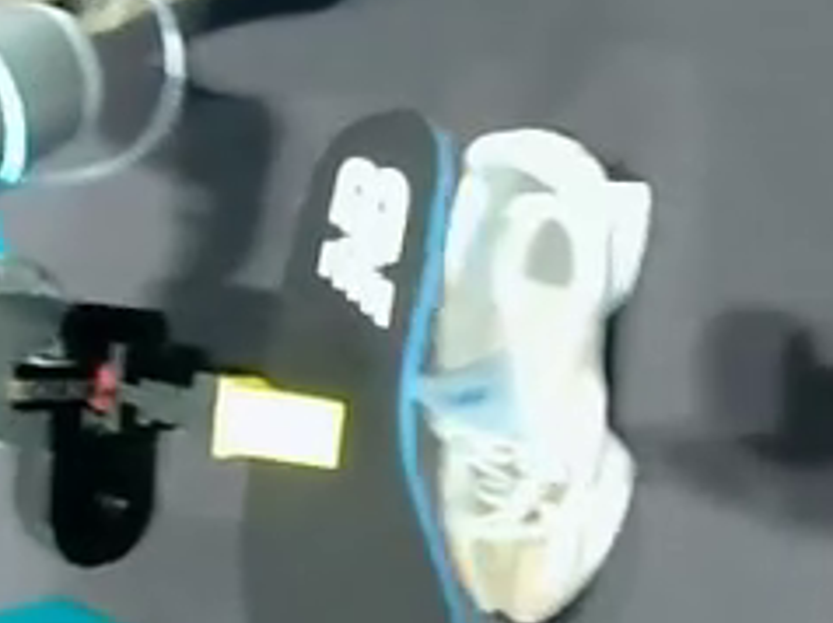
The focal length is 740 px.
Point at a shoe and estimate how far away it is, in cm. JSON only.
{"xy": [540, 239], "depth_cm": 43.5}
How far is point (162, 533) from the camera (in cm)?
65.3
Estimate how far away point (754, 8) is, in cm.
40.3
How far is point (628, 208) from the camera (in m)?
0.430
